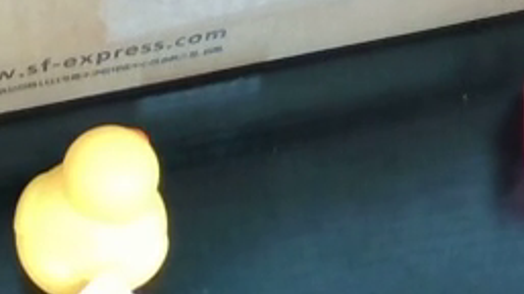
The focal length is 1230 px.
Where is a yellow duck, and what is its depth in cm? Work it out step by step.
Position in the image: (92, 213)
Opposite edges: (15, 224), (162, 201)
Apparent span = √((162 - 15)² + (224 - 201)²) = 149 px
Actual span ≈ 4.6 cm
Depth = focal length · actual span / apparent span = 1230 · 4.6 / 149 = 38.0 cm
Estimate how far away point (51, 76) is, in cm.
39.8
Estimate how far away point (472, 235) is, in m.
0.425
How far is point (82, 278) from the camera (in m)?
0.375
